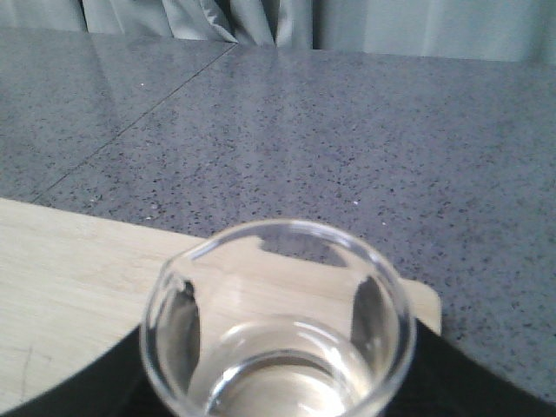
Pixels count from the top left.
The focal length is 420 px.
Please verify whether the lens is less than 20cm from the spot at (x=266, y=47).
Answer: No
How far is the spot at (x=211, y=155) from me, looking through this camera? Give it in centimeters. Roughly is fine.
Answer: Its depth is about 28cm.
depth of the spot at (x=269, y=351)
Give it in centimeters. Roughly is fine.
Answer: Maybe 12cm.
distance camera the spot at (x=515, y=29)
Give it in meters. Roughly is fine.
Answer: Around 0.40m.
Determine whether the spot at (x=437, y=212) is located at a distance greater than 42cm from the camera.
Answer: No
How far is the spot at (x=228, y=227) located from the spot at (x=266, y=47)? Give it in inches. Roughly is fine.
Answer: Around 12in.
